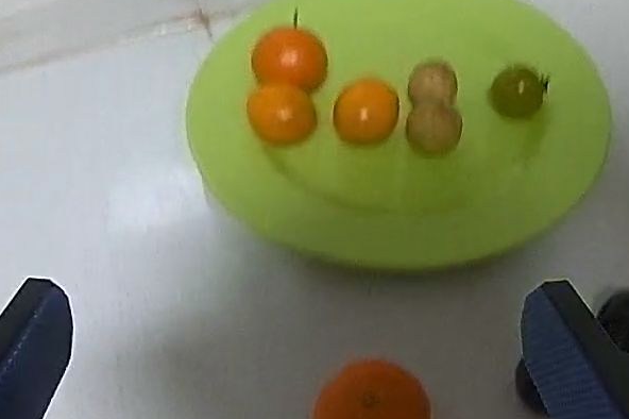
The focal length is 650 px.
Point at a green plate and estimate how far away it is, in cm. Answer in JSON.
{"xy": [389, 204], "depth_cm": 29.3}
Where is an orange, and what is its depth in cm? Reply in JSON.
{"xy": [371, 415], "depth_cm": 19.8}
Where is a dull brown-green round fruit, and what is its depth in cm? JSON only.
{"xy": [437, 127], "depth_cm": 30.0}
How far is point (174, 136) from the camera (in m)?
0.348
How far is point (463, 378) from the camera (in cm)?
23.4
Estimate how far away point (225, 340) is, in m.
0.257
